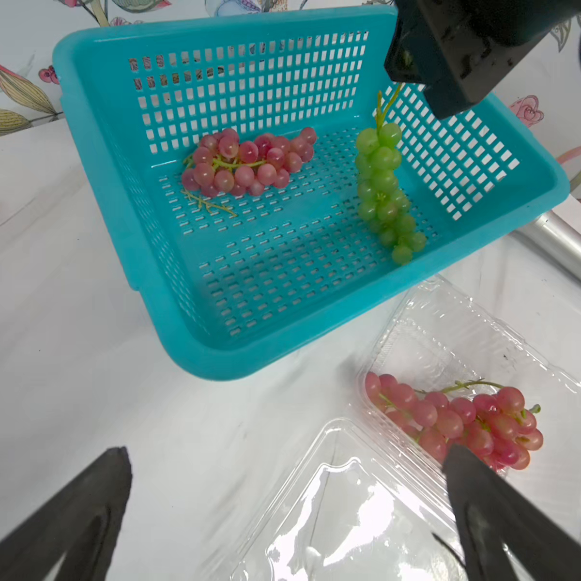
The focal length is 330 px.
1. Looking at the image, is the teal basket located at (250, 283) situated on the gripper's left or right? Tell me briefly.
Left, I think.
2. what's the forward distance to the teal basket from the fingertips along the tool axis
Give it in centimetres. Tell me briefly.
About 19.5 cm, forward only.
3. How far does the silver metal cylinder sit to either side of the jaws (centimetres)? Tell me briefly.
31.7 cm to the right, more or less.
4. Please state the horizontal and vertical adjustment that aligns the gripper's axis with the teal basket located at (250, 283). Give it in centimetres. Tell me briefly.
Shift 3.5 cm to the left and 4.2 cm down.
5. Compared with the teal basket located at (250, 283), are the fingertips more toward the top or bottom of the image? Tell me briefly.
The fingertips are nearer the bottom of the image than the teal basket located at (250, 283).
